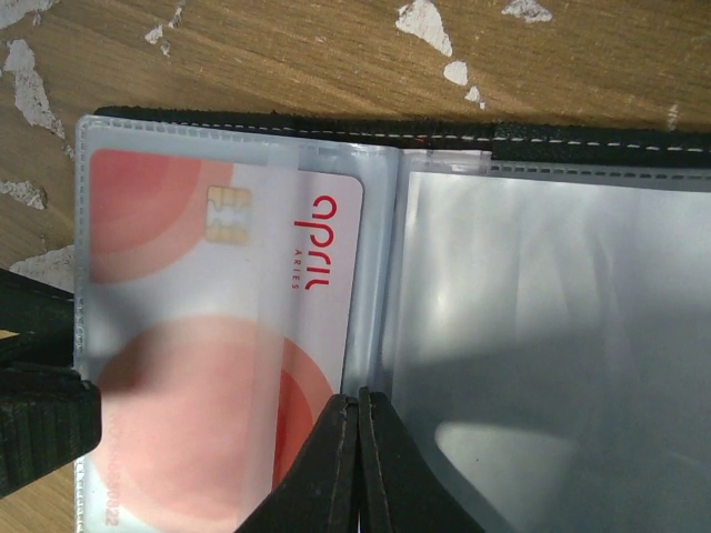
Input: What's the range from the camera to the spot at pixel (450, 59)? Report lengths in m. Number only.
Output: 0.085
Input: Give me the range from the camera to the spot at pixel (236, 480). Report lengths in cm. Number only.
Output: 9.3
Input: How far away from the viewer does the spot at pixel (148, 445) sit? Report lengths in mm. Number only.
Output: 95
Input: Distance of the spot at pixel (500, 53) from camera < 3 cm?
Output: no
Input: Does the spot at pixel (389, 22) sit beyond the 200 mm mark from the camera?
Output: no
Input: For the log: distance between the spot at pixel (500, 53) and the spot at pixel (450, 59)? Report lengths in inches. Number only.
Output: 0.4
